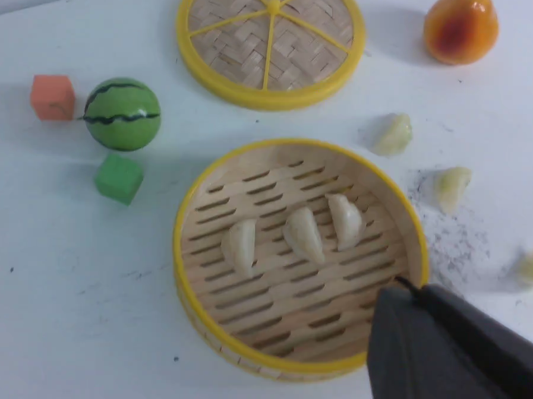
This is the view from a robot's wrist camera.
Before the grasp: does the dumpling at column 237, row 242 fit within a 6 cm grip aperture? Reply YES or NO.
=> YES
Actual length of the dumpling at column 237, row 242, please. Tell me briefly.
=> It's about 4.7 cm long.
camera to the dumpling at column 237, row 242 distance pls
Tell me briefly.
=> The depth is 48.5 cm.
